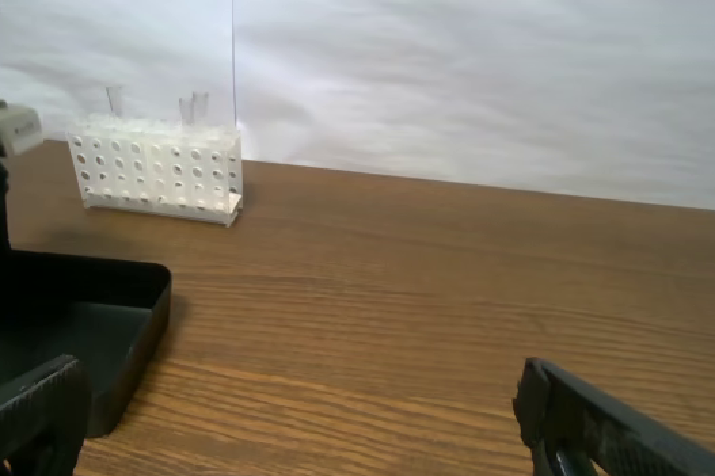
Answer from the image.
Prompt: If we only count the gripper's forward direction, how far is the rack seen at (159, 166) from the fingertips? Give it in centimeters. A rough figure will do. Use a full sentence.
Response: Counting only the direction the gripper points, the rack seen at (159, 166) is ahead of the jaw tips by 38 centimeters.

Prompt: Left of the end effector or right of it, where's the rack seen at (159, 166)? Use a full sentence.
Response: To center on the rack seen at (159, 166), the arm must translate left.

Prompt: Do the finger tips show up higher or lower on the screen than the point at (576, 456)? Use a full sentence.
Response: In the camera image, the finger tips appear higher than the point at (576, 456).

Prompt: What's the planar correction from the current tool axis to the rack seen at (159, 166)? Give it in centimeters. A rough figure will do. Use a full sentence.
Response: The alignment correction needed for the rack seen at (159, 166) in gripper coordinates is 16 centimeters to the left and 7 centimeters down.

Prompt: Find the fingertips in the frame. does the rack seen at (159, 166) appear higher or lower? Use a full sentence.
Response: In the frame, the rack seen at (159, 166) appears higher than the fingertips.

